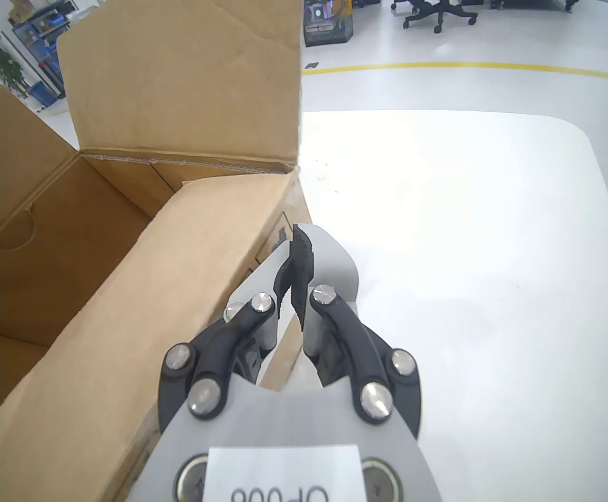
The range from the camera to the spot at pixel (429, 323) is 212 millimetres.
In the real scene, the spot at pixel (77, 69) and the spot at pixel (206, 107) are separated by 169 millimetres, point to point.
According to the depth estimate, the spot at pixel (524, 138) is 288 millimetres from the camera.
